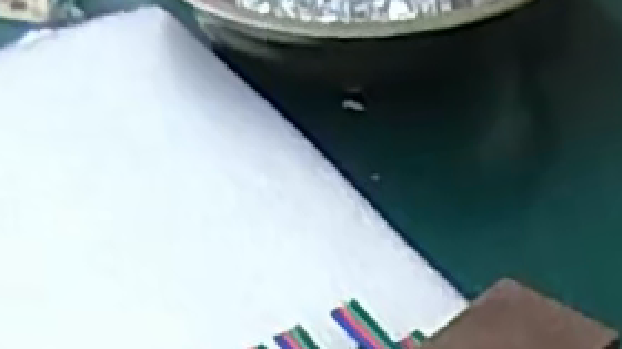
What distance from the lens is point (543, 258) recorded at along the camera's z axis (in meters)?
0.306

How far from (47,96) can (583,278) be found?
0.476ft

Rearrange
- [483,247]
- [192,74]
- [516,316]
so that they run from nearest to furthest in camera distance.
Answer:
[516,316] < [483,247] < [192,74]

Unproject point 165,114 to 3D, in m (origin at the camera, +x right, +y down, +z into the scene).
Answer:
(-0.037, -0.016, 0.325)

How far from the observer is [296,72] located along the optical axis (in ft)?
1.137

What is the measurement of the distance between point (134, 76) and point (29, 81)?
0.089 feet

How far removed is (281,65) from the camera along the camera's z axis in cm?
34.5

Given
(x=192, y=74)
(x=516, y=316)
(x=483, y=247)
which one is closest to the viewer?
(x=516, y=316)

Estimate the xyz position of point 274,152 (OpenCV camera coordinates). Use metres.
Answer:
(-0.009, -0.006, 0.318)

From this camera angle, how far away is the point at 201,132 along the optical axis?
0.324 meters

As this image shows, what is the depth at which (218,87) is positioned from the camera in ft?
1.119

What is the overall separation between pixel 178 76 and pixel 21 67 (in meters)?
0.043

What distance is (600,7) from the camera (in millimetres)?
393

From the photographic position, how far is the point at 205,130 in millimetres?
324

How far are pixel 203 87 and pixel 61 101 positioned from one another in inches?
1.47

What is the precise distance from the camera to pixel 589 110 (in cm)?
36.2

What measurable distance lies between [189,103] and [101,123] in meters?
0.024

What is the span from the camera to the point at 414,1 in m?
0.365

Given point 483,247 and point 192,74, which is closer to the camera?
point 483,247

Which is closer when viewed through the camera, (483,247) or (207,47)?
(483,247)

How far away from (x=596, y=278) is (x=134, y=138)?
4.73 inches

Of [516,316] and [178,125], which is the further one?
[178,125]

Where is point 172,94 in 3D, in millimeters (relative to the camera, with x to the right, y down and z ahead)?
(-37, -21, 332)
